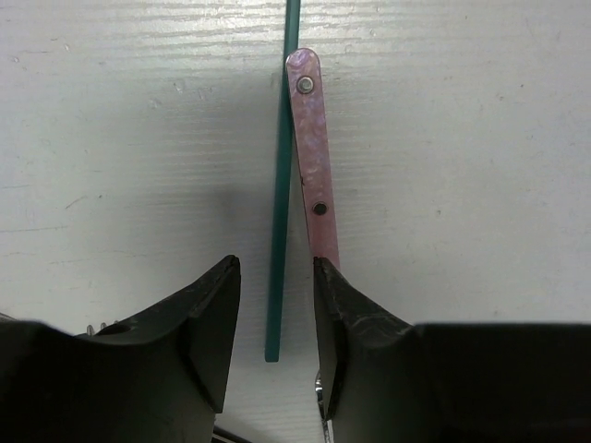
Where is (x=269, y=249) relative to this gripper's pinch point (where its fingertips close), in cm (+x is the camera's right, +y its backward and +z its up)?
(-0.3, -1.0, 0.6)

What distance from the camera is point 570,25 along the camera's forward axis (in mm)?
134

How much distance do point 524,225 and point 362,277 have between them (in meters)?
0.08

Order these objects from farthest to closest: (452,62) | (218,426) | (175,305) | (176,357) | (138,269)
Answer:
(218,426), (138,269), (452,62), (175,305), (176,357)

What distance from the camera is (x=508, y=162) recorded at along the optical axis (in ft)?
0.50

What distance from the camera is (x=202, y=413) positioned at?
9.0 centimetres

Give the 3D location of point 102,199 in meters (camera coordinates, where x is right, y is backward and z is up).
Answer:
(-0.075, -0.146, 0.010)

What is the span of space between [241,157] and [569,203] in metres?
0.15

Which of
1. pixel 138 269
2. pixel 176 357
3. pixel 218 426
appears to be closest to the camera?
pixel 176 357

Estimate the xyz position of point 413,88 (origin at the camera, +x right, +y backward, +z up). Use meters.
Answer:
(0.048, -0.138, 0.052)

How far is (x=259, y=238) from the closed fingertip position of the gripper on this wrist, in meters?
0.01

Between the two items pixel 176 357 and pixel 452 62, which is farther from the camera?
pixel 452 62

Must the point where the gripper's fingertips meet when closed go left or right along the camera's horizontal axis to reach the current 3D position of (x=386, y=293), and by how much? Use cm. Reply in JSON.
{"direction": "right", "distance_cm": 5.2}

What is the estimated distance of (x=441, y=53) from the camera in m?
0.13

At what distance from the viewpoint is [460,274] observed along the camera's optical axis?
17.2 centimetres

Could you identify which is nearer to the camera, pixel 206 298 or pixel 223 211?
pixel 206 298

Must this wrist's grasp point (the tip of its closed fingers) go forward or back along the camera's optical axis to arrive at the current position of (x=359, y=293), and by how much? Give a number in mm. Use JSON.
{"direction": "back", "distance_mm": 48}

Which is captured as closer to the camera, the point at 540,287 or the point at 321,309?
the point at 321,309

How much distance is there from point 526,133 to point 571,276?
0.08m

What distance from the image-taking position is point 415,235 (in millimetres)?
162

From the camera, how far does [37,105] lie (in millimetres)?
131

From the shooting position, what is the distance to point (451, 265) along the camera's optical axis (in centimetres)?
17.0

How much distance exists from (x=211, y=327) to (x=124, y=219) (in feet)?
0.25

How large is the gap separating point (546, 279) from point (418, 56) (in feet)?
0.41

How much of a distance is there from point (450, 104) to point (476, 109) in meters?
0.01

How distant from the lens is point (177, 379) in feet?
0.23

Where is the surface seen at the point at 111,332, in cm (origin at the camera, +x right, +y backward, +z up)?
(-3.5, -7.2, -2.1)
